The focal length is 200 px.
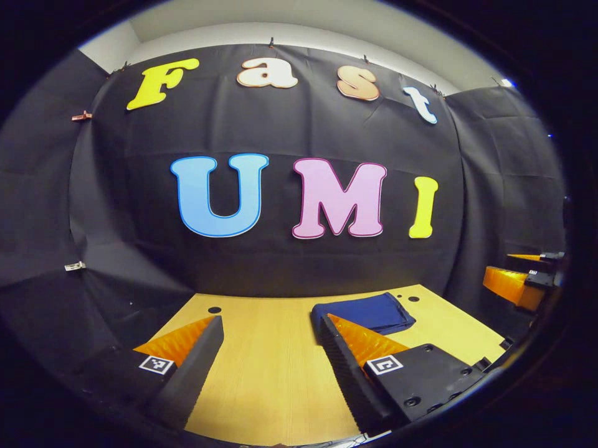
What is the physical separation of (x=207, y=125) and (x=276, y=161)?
12.16 inches

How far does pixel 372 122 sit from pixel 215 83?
66.4 cm

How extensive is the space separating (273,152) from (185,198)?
1.245ft

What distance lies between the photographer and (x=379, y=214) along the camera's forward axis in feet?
2.516

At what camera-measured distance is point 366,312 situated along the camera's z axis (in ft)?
2.163

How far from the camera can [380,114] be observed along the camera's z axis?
2.278ft

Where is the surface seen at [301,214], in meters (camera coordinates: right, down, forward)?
(0.011, -0.038, 0.731)

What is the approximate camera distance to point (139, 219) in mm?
625

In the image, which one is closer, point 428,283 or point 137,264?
point 137,264

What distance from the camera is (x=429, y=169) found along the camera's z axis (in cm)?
76.2

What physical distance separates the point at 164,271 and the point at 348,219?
2.679 feet

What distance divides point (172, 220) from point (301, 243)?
0.517 metres

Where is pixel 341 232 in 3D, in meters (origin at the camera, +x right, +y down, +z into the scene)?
(0.169, 0.037, 0.771)

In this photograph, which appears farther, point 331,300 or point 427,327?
point 331,300

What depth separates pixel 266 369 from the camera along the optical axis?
1.255 ft

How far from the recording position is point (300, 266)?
0.794m

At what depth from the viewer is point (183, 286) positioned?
73.6 centimetres

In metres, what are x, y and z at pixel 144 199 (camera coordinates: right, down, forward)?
(-0.602, -0.117, 0.610)

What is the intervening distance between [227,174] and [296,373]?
0.744 m

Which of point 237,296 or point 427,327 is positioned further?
point 237,296

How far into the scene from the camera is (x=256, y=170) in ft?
2.188
